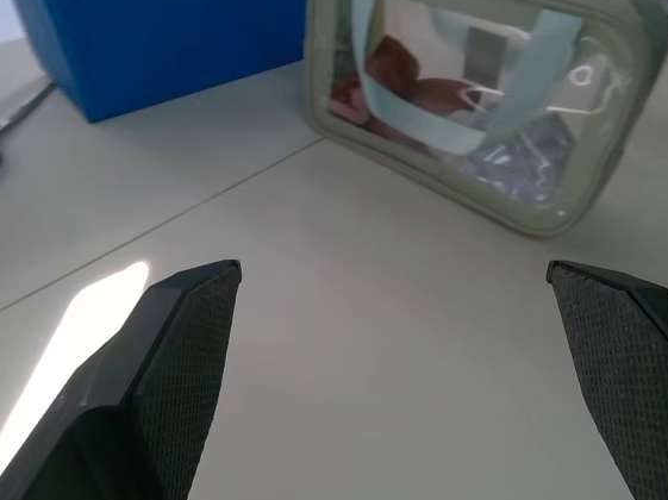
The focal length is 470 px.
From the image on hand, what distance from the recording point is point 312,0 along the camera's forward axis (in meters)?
0.36

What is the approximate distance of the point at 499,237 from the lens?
1.107 feet

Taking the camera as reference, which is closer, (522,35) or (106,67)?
(522,35)

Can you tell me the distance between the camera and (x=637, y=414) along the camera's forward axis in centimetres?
7.0

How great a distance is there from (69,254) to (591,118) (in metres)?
0.34

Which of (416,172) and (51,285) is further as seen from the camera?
(416,172)

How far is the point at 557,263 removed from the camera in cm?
9.9

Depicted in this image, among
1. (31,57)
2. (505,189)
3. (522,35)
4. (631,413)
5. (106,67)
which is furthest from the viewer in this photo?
(31,57)

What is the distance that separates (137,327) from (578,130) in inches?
11.54

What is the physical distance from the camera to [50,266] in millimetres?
304

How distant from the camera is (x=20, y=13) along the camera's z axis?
40.3 centimetres

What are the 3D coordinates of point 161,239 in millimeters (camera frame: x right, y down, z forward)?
(-117, -7, 324)

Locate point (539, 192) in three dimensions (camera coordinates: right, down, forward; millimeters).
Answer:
(143, -40, 318)

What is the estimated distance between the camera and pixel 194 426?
7.6 cm

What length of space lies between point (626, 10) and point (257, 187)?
0.26 meters

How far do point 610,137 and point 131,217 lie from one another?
0.32 metres

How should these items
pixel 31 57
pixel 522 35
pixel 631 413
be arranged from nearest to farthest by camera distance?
1. pixel 631 413
2. pixel 522 35
3. pixel 31 57

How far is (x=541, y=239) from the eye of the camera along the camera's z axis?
336 mm

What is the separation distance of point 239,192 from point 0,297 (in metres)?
0.17

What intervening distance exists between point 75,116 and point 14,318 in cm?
22.9

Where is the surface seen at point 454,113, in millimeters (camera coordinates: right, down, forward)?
(86, -97, 331)

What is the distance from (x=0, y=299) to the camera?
28.4 centimetres

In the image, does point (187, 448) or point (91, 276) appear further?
point (91, 276)
